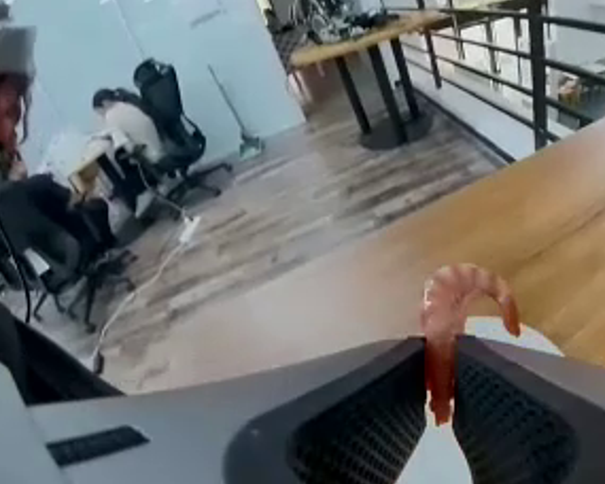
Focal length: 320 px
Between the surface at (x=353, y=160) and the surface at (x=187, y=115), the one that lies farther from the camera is the surface at (x=187, y=115).
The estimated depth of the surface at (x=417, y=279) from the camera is 0.31 m.
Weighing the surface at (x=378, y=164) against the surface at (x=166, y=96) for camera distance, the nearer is the surface at (x=378, y=164).
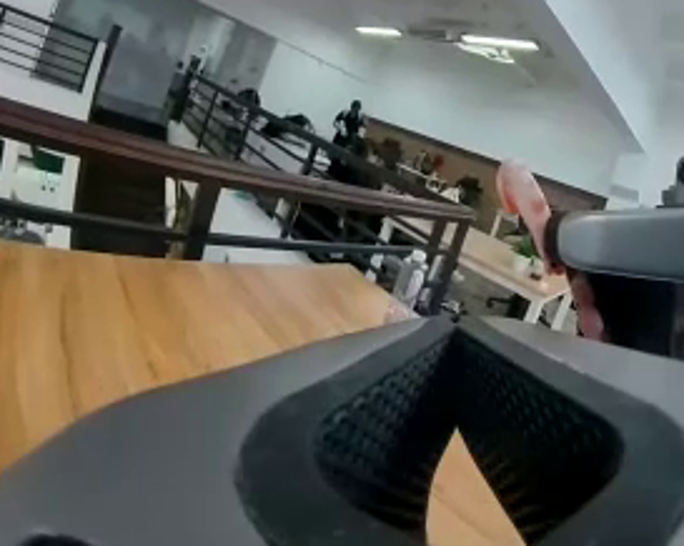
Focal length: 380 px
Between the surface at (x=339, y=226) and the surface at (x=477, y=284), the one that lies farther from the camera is the surface at (x=477, y=284).
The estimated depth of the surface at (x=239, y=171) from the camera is 1.03 m.
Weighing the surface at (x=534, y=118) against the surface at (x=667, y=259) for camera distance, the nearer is the surface at (x=667, y=259).
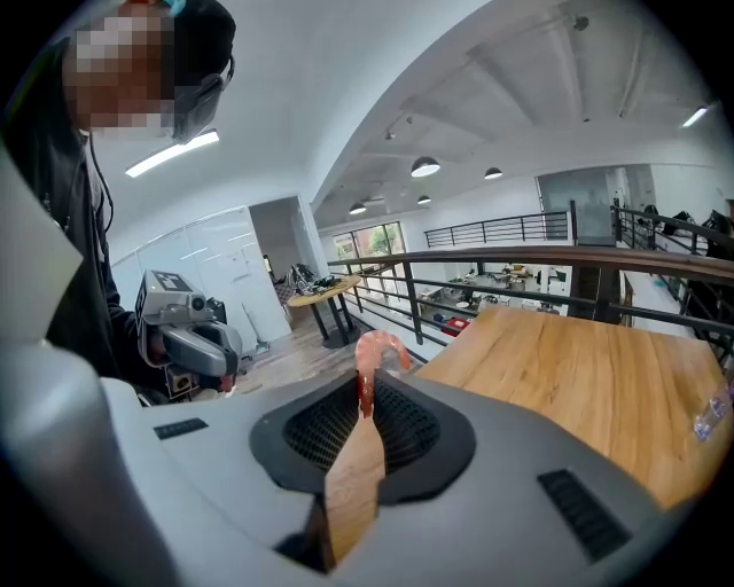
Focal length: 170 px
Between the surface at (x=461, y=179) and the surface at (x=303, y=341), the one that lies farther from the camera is the surface at (x=461, y=179).
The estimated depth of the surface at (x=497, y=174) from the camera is 3.18 m.
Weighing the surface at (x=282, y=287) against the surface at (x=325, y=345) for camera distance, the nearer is the surface at (x=325, y=345).
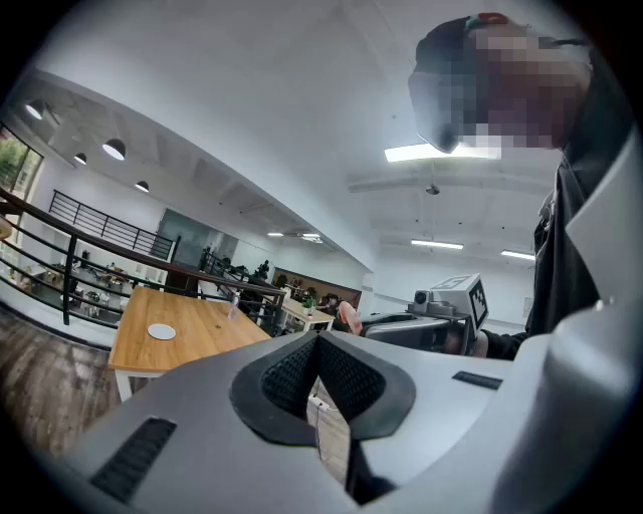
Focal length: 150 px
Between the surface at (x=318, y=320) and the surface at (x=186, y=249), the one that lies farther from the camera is the surface at (x=186, y=249).
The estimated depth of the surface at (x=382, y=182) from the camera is 2.43 m.
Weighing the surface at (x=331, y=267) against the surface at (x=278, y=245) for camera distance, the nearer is the surface at (x=331, y=267).
